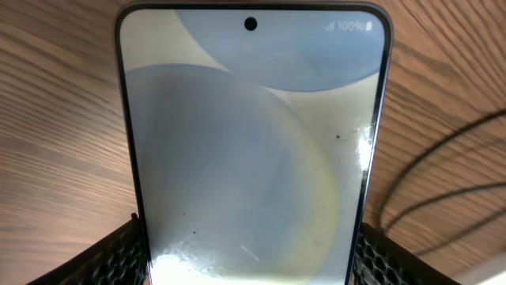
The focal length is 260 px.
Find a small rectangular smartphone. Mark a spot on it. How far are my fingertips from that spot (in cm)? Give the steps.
Where the fingertips would meet: at (251, 233), depth ≈ 9.5 cm
Small rectangular smartphone: at (254, 77), depth ≈ 7.1 cm
Forward = object depth − fingertip depth = 7.1 − 9.5 = -2.4 cm
Right of the fingertips ≈ 0.1 cm
Down from the fingertips ≈ -5.2 cm
Straight-line distance = √(forward² + right² + down²) = √((-2.4)² + 0.1² + (-5.2)²) = 5.7 cm
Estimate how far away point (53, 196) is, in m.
0.195
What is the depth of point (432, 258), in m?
0.358
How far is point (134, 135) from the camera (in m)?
0.077
